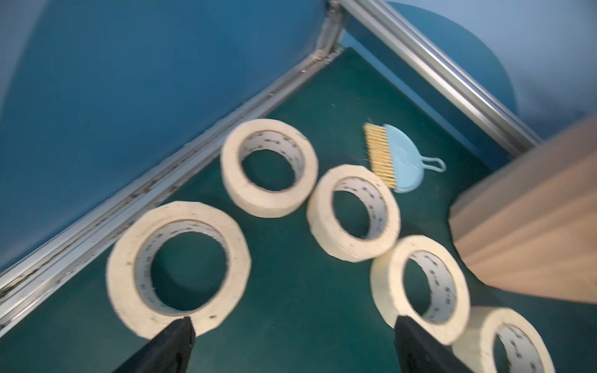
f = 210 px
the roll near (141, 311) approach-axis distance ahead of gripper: 1.9 in
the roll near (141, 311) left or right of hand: left
